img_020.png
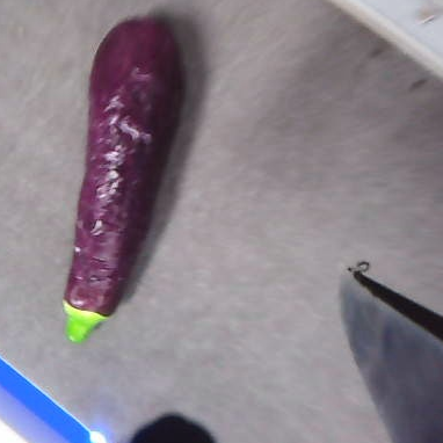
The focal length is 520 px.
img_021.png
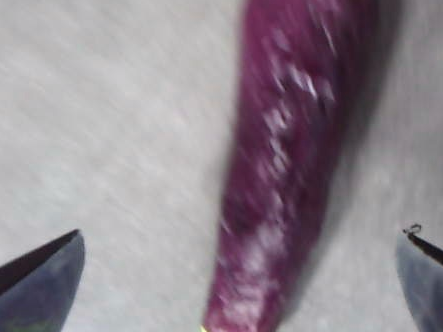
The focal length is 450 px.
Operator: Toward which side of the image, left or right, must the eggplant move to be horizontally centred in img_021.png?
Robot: left
